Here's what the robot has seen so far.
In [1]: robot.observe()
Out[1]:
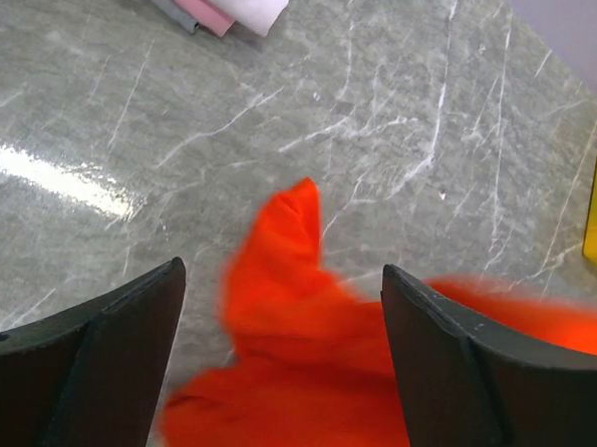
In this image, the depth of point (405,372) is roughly 11.7 cm.
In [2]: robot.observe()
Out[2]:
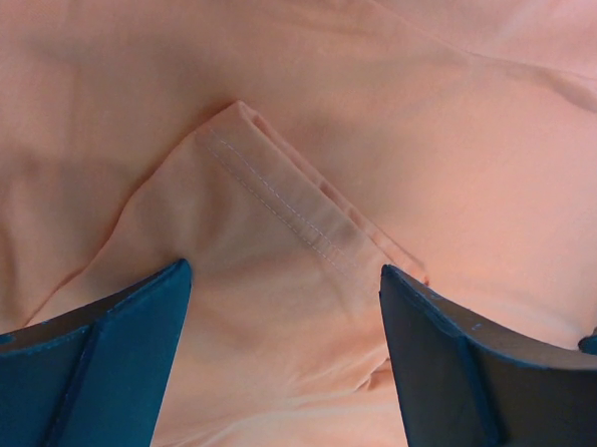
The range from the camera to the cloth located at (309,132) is 14.4 cm.
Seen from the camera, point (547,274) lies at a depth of 28.7 cm.
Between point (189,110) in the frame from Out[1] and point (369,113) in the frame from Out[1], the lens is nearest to point (189,110) in the frame from Out[1].
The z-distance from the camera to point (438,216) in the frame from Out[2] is 19.8 cm.
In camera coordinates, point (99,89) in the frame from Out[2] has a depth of 10.9 cm.
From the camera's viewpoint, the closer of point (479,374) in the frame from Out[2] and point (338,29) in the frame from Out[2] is point (479,374) in the frame from Out[2].
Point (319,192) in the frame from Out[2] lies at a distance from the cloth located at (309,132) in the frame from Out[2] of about 2.4 cm.
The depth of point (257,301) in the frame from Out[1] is 30.8 cm.
